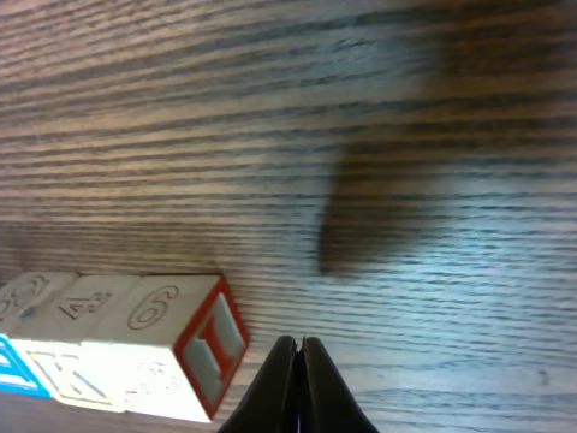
The camera depth at point 518,164 is 0.077 metres.
Comparing how far point 428,208 and point 13,296 are from the camera, the nearer is point 428,208.
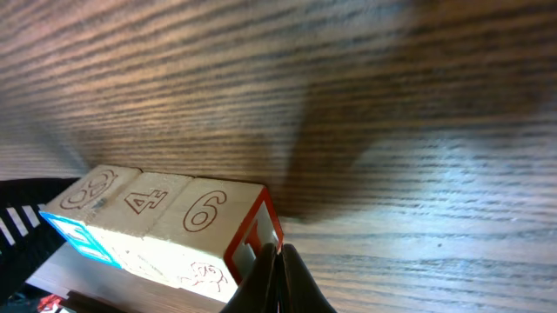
The camera depth at point 204,281 is 0.089 metres.
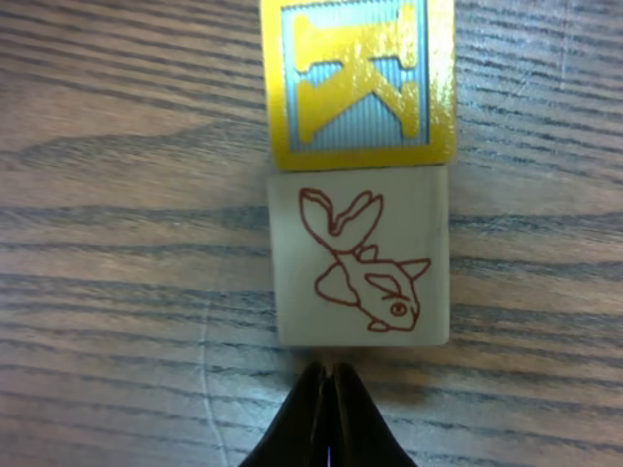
The camera depth at point 310,22 is 0.066 metres.
